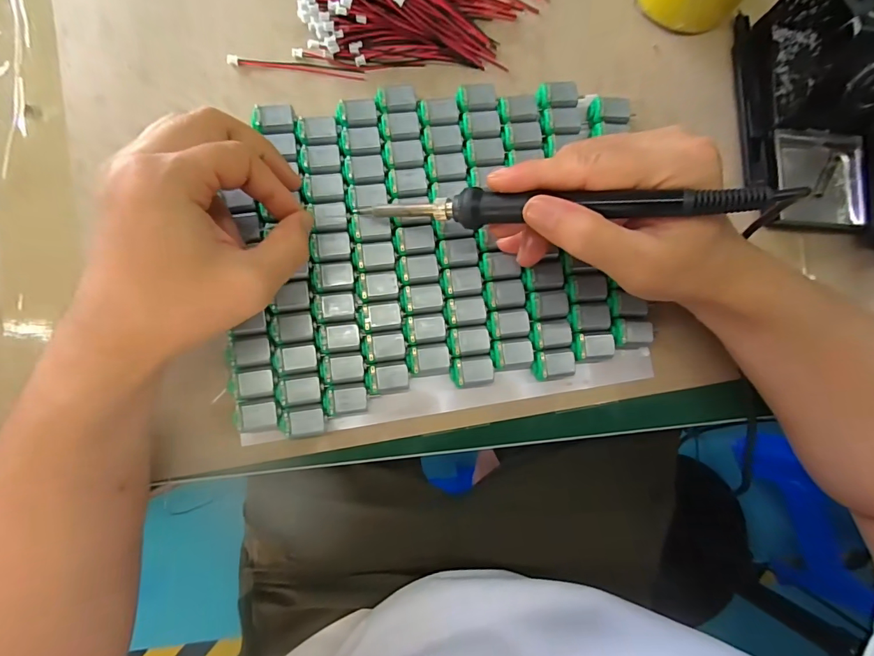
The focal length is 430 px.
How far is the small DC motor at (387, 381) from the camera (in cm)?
27.1
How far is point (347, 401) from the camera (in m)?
0.262
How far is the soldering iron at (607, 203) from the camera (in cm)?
21.8
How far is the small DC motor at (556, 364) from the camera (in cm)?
28.1
